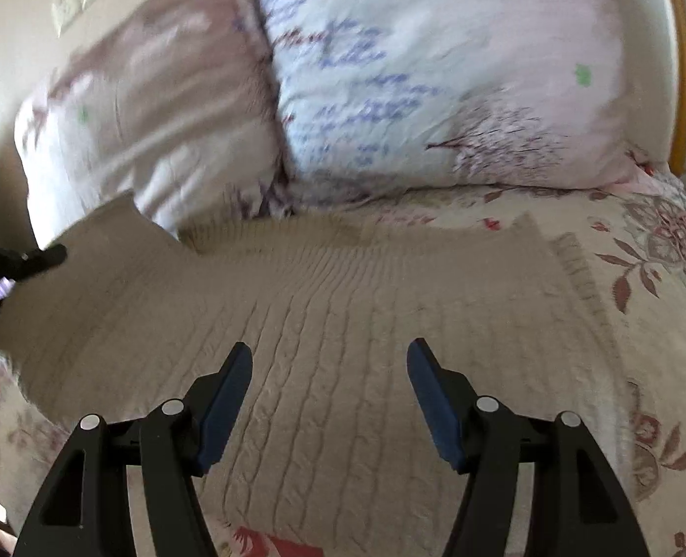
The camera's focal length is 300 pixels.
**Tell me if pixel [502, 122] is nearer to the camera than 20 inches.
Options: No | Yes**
Yes

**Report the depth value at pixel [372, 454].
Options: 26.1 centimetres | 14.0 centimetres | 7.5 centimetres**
14.0 centimetres

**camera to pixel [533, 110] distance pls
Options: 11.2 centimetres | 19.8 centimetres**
19.8 centimetres

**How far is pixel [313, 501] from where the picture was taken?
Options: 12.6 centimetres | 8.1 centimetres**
12.6 centimetres

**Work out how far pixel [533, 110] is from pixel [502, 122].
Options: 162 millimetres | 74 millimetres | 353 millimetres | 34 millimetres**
34 millimetres

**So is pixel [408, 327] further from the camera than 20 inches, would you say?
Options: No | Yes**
No

